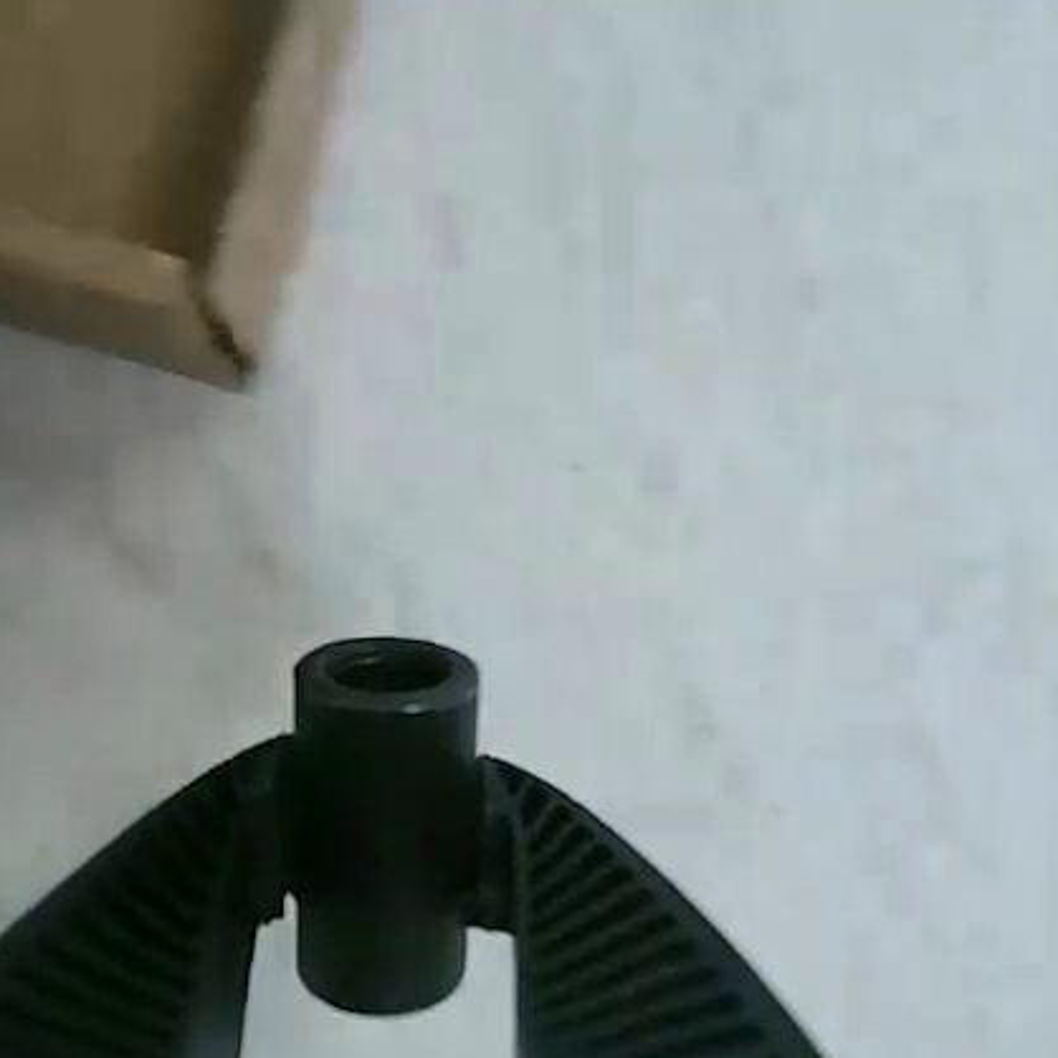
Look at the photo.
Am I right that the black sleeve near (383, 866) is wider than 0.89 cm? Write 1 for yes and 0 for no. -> 1
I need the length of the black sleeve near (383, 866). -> 4.0 cm
